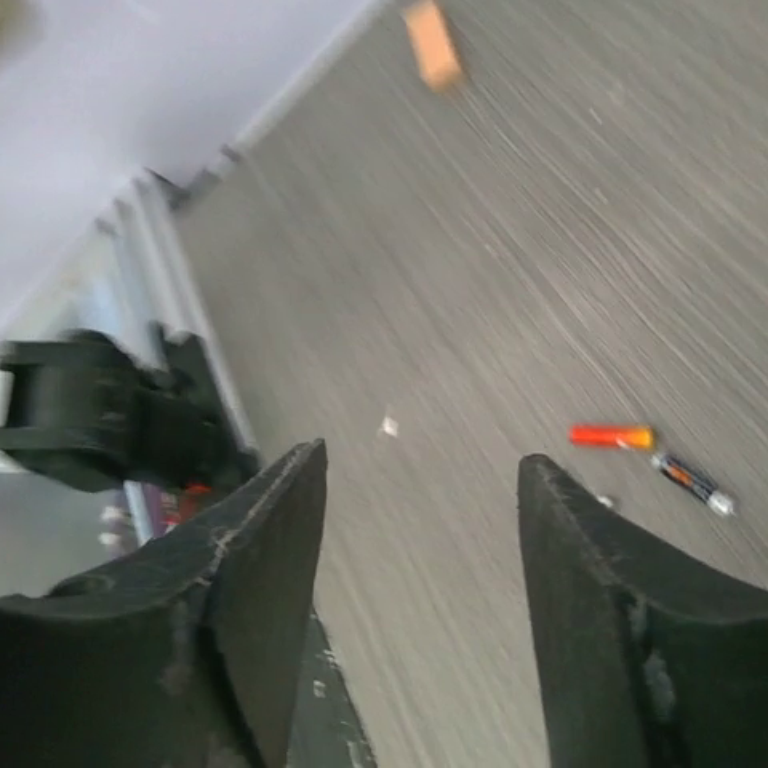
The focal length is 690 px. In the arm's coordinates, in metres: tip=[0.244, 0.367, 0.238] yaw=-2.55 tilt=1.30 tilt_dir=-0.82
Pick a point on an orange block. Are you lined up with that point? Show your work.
Orange block: pixel (436, 52)
Where the gripper would land if lowered vertically: (665, 568)
Gap right in the picture ≈ -0.109 m
Gap up in the picture ≈ 0.356 m
Picture right, in the arm's axes = (cos(yaw), sin(yaw)) = (cos(-2.55), sin(-2.55)) = (-0.830, -0.558)
Picture up, in the arm's axes = (-sin(yaw), cos(yaw)) = (0.558, -0.830)
Move = gap right × picture right + gap up × picture up = -0.109 × (-0.830, -0.558) + 0.356 × (0.558, -0.830) = (0.289, -0.235) m
Goal = tip + move = (0.244, 0.367) + (0.289, -0.235) = (0.533, 0.132) m
Distance to move = √(0.289² + (-0.235)²) = 0.372 m
Lined up (within 0.02 m)? 0.372 ≥ 0.02, so no
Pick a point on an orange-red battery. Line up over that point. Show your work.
Orange-red battery: pixel (600, 436)
Where the gripper would land if lowered vertically: (665, 568)
Gap right in the picture ≈ -0.022 m
Gap up in the picture ≈ 0.066 m
Picture right, in the arm's axes = (cos(yaw), sin(yaw)) = (cos(-2.55), sin(-2.55)) = (-0.830, -0.558)
Picture up, in the arm's axes = (-sin(yaw), cos(yaw)) = (0.558, -0.830)
Move = gap right × picture right + gap up × picture up = -0.022 × (-0.830, -0.558) + 0.066 × (0.558, -0.830) = (0.055, -0.043) m
Goal = tip + move = (0.244, 0.367) + (0.055, -0.043) = (0.299, 0.324) m
Distance to move = √(0.055² + (-0.043)²) = 0.070 m
Lined up before the move (within 0.02 m)? 0.070 ≥ 0.02, so no
